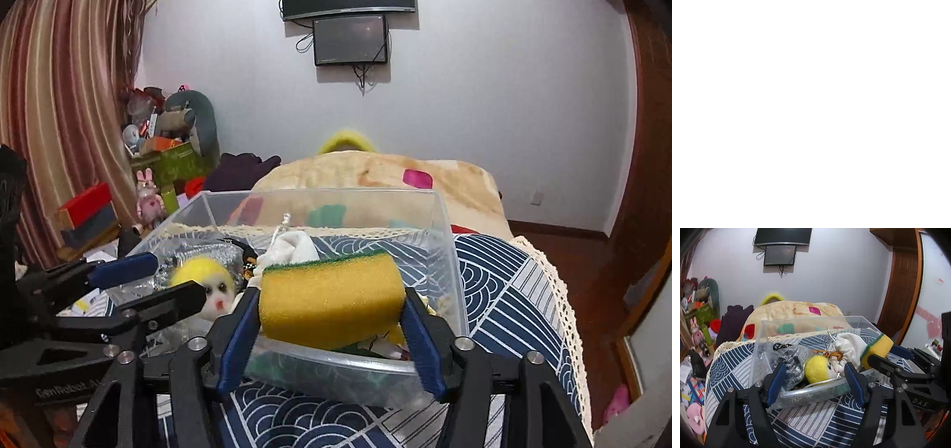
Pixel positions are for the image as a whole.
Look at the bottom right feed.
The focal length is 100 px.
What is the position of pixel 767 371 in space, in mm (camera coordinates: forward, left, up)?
(118, 61, -43)

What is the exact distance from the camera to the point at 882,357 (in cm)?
11.9

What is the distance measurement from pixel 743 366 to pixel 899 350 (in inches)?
12.45

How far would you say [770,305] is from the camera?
0.671 m

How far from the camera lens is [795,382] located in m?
0.116

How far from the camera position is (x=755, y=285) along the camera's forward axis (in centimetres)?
108.9

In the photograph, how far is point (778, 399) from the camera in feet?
0.314

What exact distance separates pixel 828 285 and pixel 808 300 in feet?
1.234

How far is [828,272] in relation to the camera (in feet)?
4.252

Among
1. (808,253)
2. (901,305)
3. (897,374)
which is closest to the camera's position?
(897,374)

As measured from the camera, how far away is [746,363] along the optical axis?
192 millimetres

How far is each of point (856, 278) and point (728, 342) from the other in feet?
6.040

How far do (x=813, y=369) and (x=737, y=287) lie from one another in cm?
155.9

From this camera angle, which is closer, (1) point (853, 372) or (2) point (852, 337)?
(1) point (853, 372)

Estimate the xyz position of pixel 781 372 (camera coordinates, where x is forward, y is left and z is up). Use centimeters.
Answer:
(9.8, 3.4, -3.5)

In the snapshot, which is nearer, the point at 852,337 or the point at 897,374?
the point at 897,374

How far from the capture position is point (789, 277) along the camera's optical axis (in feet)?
3.903
